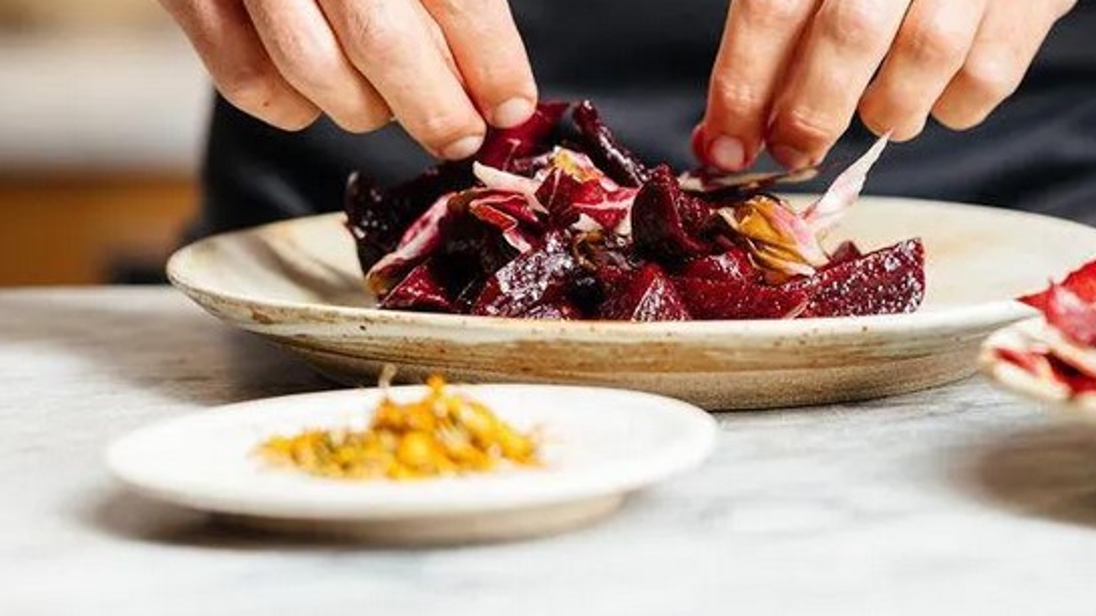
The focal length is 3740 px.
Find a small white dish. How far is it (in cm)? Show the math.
Position in the image: (431, 506)
Opposite edges: (117, 476), (708, 451)
Size in the image = √((708 − 117)² + (476 − 451)²) = 592 px
True size ≈ 15.1 cm
Distance from the camera = focal length × true size / size in the image = 3740 × 15.1 / 592 = 95.4 cm
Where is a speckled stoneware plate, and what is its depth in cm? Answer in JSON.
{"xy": [660, 359], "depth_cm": 107.2}
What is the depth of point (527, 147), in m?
1.199
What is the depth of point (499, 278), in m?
1.125
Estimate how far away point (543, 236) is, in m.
1.150
